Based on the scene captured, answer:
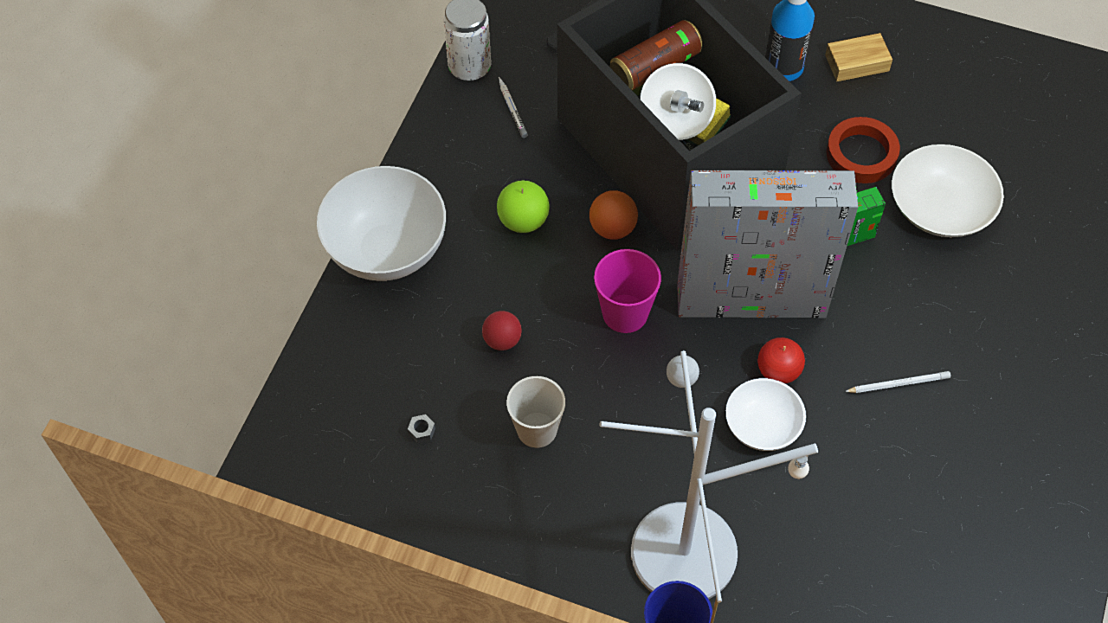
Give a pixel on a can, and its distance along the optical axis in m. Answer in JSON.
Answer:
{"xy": [657, 54], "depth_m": 2.207}

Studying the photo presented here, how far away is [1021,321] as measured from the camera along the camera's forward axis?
2211 millimetres

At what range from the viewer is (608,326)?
7.252 ft

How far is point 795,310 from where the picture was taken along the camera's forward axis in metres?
2.198

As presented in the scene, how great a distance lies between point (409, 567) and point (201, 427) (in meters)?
1.505

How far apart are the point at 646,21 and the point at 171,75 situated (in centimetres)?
143.8

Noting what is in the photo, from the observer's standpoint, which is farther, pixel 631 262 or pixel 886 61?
pixel 886 61

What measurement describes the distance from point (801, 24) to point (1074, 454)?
74.3 centimetres

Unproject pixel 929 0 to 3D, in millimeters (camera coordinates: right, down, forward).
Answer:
(841, -698, 3478)

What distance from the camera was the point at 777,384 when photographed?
2130 millimetres

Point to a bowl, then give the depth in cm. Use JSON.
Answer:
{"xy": [765, 414], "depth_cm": 213.4}

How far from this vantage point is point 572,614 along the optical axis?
4.946 feet

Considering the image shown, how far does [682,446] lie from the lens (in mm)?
2114

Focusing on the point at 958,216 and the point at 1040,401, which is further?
the point at 958,216

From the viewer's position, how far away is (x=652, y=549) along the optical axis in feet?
6.640

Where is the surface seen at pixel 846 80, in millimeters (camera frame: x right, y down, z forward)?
(458, -362, 2434)

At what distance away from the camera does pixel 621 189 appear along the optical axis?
2.331 m

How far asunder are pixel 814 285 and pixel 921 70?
509 millimetres

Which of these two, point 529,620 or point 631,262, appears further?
point 631,262
